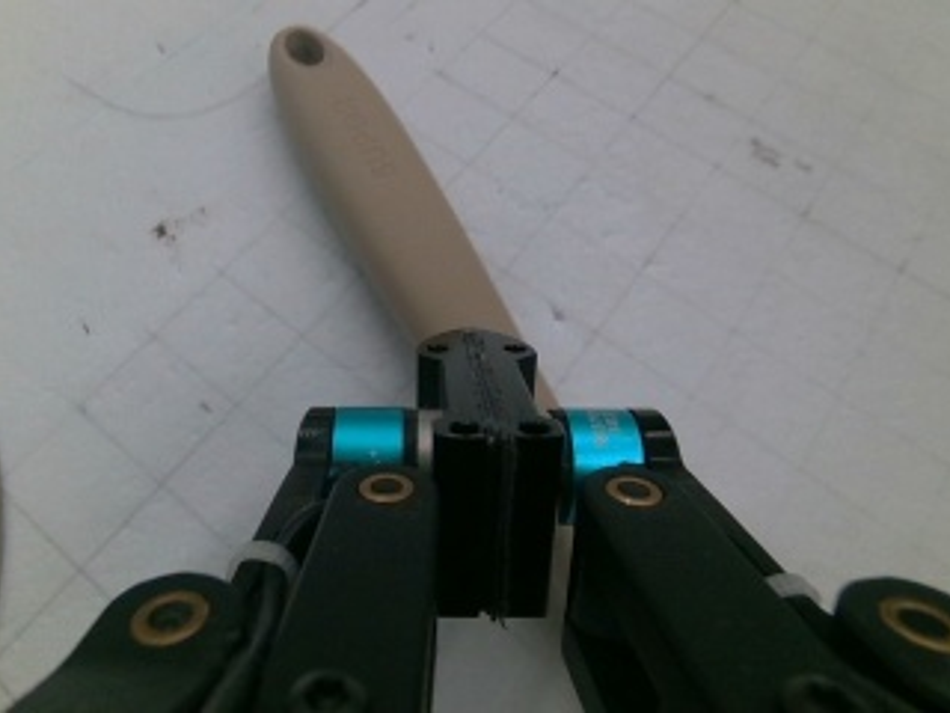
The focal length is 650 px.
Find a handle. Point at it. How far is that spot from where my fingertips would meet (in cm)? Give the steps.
Where the fingertips would meet: pixel (462, 399), depth ~ 11.4 cm
Handle: pixel (390, 215), depth ~ 12.6 cm
Ahead = object depth - fingertip depth = 12.6 - 11.4 = 1.2 cm
Right of the fingertips ~ -1.3 cm
Down from the fingertips ~ -3.5 cm
Straight-line distance = sqrt(ahead**2 + right**2 + down**2) = sqrt(1.2**2 + (-1.3)**2 + (-3.5)**2) = 3.9 cm
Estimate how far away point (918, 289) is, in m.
0.144
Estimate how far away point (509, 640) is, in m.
0.111
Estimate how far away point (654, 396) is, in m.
0.130
